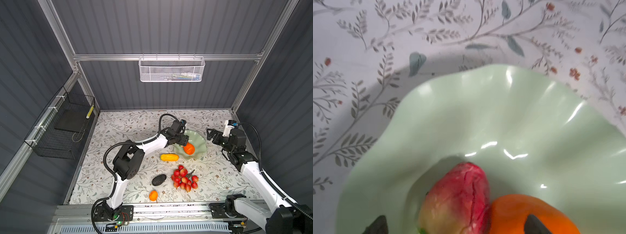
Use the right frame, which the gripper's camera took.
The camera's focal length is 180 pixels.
The depth of the bowl at (504, 117) is 17 centimeters.
To bring the tool in line with the bowl at (504, 117), nudge it right.
The sideways correction needed to align the end effector with the orange fruit at (504, 228) is 3 centimeters to the right.
Straight-line range from the fingertips to the strawberry at (456, 200): 4 centimeters.
